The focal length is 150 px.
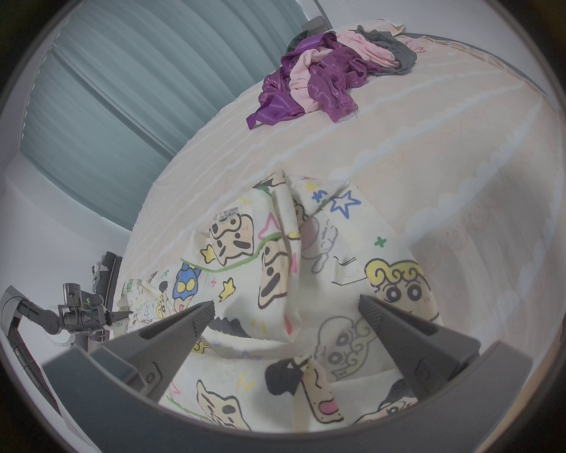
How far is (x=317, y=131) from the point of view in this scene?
17.6 cm

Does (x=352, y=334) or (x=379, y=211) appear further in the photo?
(x=379, y=211)

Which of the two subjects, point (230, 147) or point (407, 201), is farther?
point (230, 147)

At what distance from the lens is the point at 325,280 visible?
99 millimetres

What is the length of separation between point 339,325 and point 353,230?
0.210 ft

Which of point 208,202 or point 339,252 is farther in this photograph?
point 208,202

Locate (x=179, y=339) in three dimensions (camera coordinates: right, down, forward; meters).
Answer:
(-0.049, 0.053, 0.054)

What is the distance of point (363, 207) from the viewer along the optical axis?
107mm

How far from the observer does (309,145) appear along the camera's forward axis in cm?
17.0

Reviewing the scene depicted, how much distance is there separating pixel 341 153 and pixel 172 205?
43.9 cm

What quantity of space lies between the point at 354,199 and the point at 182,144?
1696 mm

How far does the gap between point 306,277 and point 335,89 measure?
0.747 ft

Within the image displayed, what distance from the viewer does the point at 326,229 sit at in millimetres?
115

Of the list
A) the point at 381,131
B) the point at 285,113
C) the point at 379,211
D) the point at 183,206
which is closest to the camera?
the point at 379,211

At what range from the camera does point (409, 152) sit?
102 mm

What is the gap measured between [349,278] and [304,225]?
0.056 meters

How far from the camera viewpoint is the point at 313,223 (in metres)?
0.123

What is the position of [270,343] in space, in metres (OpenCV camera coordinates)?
(-0.009, 0.085, 0.095)

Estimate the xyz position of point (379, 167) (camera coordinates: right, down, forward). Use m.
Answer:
(0.083, -0.050, 0.112)

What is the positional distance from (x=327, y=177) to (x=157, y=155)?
71.44 inches

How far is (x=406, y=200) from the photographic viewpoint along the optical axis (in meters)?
0.091

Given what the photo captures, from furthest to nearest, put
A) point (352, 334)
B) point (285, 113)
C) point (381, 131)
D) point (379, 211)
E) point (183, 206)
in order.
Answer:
point (183, 206)
point (285, 113)
point (381, 131)
point (379, 211)
point (352, 334)

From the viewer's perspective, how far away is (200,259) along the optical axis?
0.502 ft
